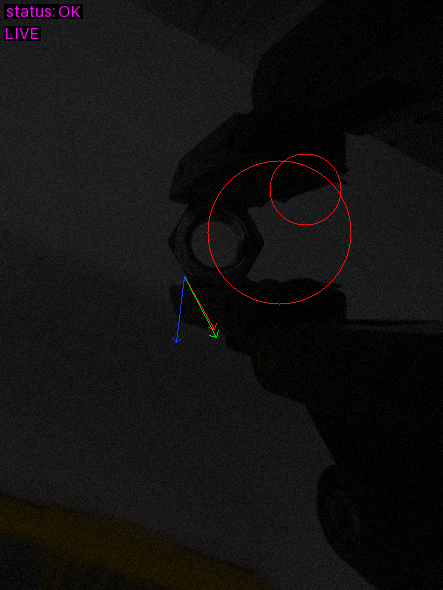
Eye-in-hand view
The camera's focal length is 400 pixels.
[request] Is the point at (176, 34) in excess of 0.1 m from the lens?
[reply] Yes
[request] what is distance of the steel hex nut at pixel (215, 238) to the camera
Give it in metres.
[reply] 0.261 m
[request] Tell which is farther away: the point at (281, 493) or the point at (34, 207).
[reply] The point at (281, 493)
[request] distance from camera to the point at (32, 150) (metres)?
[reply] 0.240 m
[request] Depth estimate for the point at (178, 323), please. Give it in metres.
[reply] 0.261 m
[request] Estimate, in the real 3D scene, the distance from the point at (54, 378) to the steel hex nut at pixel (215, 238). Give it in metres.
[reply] 0.134 m
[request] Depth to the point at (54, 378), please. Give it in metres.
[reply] 0.254 m
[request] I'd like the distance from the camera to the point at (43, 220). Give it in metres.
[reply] 0.245 m
